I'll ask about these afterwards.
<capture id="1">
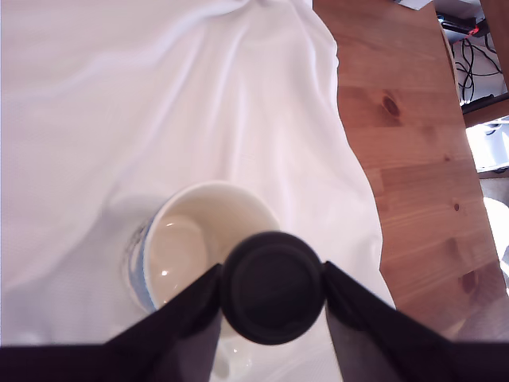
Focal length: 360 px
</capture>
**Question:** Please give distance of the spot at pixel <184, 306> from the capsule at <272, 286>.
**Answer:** 2.6 cm.

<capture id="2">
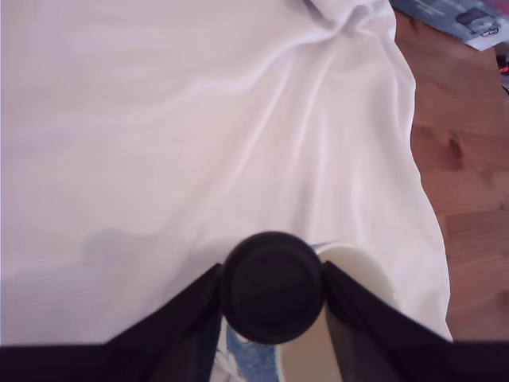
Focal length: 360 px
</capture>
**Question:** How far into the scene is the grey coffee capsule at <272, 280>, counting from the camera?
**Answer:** 11.0 cm.

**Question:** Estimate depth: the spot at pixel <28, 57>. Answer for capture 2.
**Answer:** 20.5 cm.

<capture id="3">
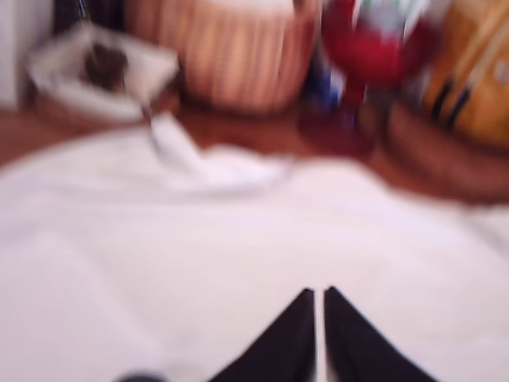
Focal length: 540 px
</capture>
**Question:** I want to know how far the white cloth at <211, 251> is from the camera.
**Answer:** 41.1 cm.

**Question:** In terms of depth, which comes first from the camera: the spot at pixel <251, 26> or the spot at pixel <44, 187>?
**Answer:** The spot at pixel <44, 187>.

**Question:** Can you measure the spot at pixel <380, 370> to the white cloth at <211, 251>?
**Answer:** 32.7 cm.

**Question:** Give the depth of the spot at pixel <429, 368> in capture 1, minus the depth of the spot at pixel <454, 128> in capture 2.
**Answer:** -41.0 cm.

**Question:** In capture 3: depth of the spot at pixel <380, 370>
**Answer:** 8.9 cm.

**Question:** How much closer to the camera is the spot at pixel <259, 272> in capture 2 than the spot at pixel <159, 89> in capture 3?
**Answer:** 39.3 cm.

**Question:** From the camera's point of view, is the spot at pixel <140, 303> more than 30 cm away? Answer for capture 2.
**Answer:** No.

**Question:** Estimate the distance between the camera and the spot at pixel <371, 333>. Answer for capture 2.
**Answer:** 8.3 cm.

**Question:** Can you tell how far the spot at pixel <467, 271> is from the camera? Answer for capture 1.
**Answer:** 49.6 cm.

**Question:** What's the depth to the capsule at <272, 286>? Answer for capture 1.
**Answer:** 10.7 cm.

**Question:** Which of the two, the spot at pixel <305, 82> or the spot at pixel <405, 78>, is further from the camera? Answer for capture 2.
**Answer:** The spot at pixel <405, 78>.

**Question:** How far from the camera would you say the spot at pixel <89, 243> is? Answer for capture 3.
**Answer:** 39.2 cm.

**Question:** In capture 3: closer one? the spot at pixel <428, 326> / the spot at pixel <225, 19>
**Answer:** The spot at pixel <428, 326>.

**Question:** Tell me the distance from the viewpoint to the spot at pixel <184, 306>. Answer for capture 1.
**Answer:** 9.8 cm.

